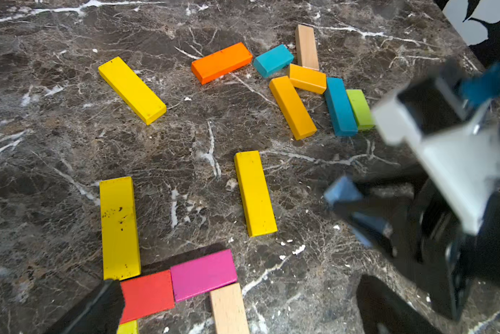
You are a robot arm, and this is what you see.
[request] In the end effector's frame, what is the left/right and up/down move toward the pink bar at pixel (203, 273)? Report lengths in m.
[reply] Left 0.031 metres / down 0.115 metres
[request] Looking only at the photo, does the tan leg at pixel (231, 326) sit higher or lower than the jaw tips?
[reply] Lower
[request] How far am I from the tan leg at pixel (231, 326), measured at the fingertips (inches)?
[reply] 6.3 inches
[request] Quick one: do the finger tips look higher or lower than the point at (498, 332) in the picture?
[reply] Higher
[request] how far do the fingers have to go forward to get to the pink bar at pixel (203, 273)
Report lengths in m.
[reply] 0.094 metres
